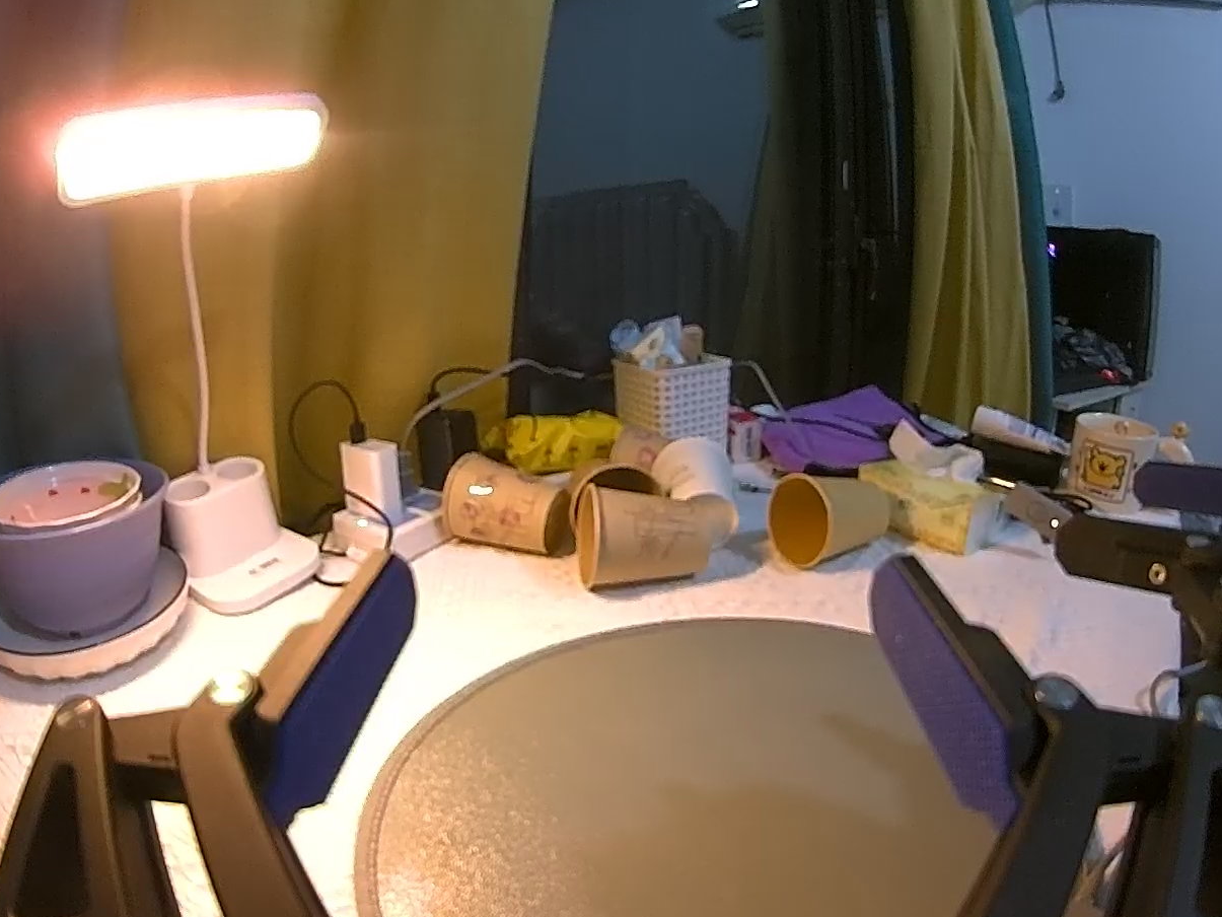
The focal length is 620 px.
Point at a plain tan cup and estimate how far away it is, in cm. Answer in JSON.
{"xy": [822, 518], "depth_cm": 44.3}
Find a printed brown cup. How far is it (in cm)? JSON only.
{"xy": [650, 537], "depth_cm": 40.0}
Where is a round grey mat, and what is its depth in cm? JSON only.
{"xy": [684, 836], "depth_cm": 20.0}
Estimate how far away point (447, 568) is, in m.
0.436
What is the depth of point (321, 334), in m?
0.473
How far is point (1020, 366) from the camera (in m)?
1.120
